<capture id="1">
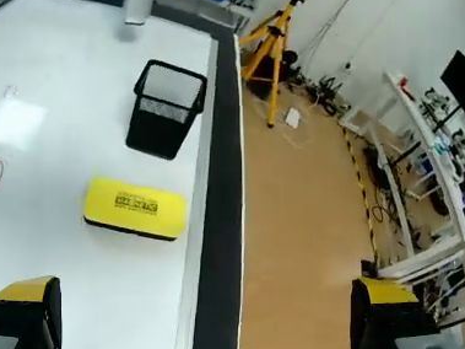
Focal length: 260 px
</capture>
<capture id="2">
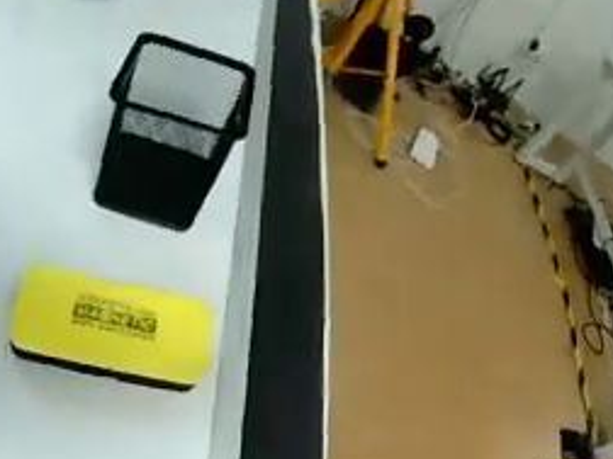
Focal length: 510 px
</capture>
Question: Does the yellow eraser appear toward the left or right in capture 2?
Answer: Left

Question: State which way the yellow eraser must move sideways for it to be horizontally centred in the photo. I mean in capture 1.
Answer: Right

